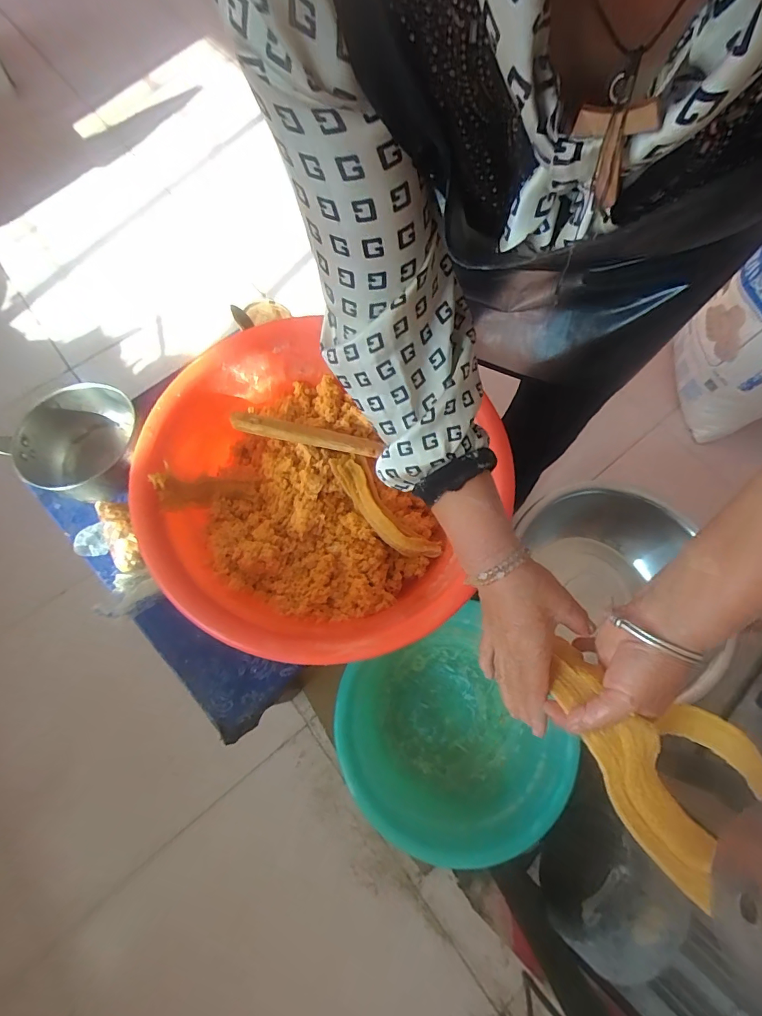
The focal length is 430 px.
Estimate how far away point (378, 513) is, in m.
0.548
